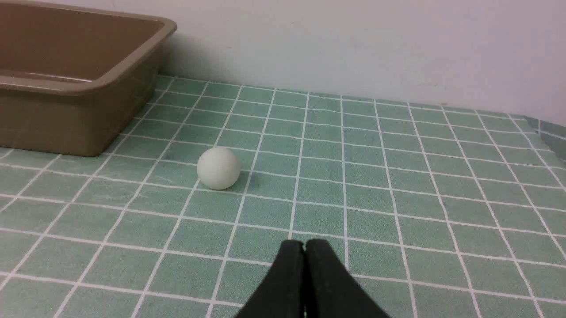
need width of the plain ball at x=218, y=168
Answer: 4.1 cm.
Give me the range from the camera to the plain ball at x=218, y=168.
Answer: 36.3 cm.
